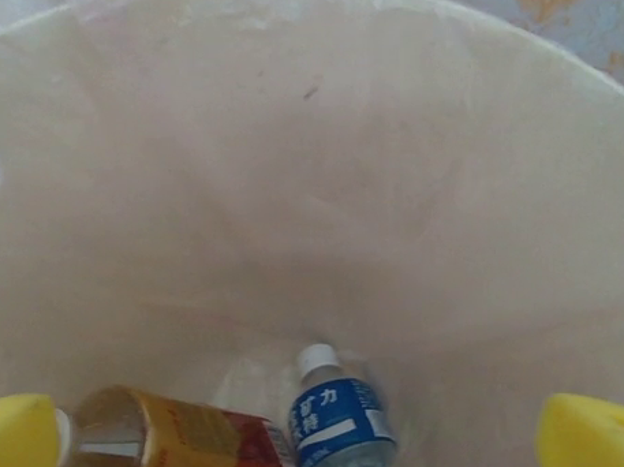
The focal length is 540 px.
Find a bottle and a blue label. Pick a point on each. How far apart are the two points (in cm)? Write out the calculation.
Bottle: pixel (343, 440), depth ≈ 32.4 cm
Blue label: pixel (337, 414), depth ≈ 33.6 cm
Gap in the image plane ≈ 1.2 cm
Depth gap = 33.6 − 32.4 = 1.2 cm
Total distance = √(gap in the image plane² + depth gap²) = √(1.2² + 1.2²) = 1.7 cm
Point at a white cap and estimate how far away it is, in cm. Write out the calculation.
Location: (320, 355)
Edge pixels: (297, 365), (335, 352)
Apparent span = √((335 − 297)² + (365 − 352)²) = 40 px
Real span ≈ 2.9 cm
Distance = focal length × real span / apparent span = 540 × 2.9 / 40 = 39.1 cm
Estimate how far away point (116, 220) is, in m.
0.245
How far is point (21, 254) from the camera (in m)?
0.211
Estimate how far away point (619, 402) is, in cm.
16.5
